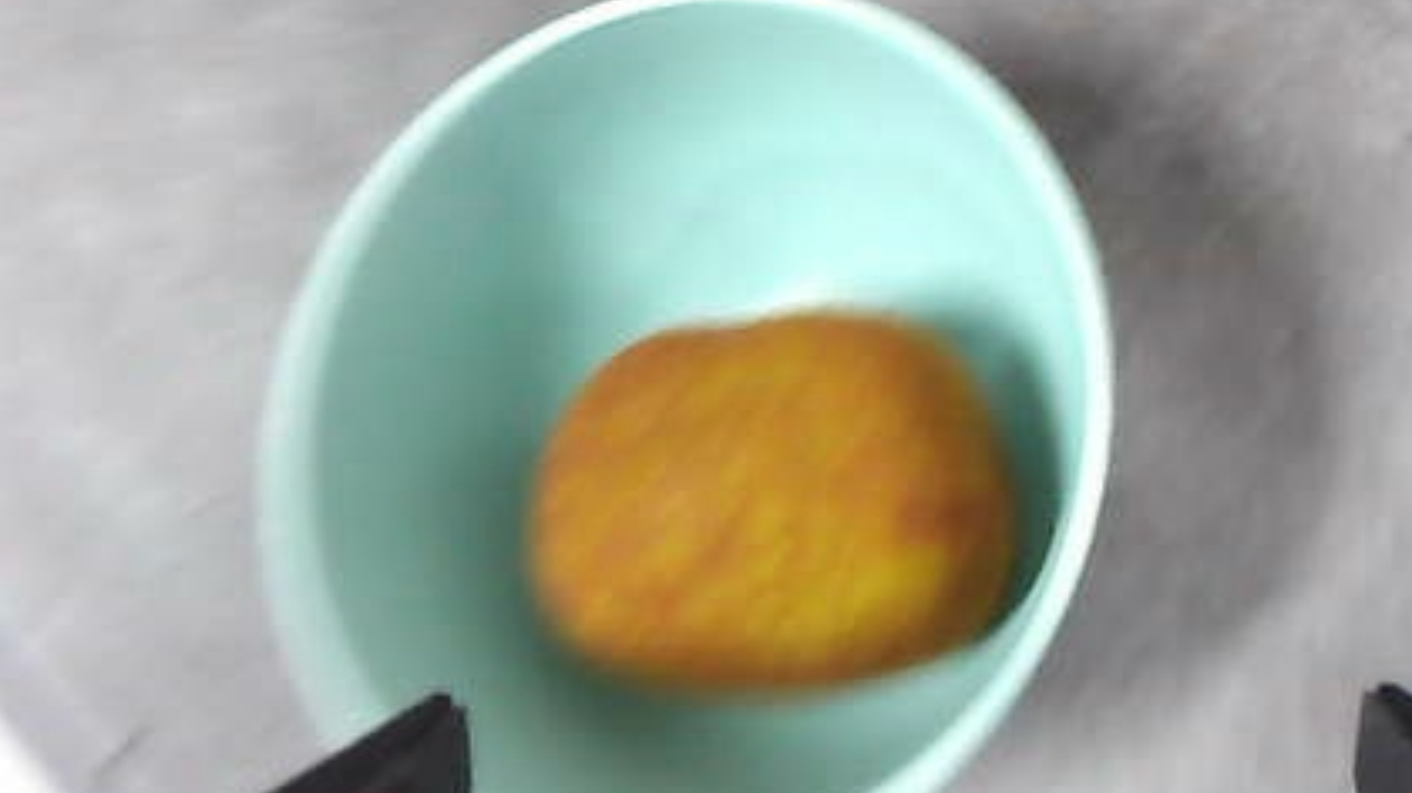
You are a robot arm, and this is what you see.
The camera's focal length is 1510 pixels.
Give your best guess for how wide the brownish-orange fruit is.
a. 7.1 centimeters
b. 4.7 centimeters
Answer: a. 7.1 centimeters
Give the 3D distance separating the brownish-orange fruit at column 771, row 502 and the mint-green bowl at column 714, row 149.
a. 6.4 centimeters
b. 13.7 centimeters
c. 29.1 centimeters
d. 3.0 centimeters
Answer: a. 6.4 centimeters
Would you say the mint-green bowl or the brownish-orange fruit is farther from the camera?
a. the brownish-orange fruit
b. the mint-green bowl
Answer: b. the mint-green bowl
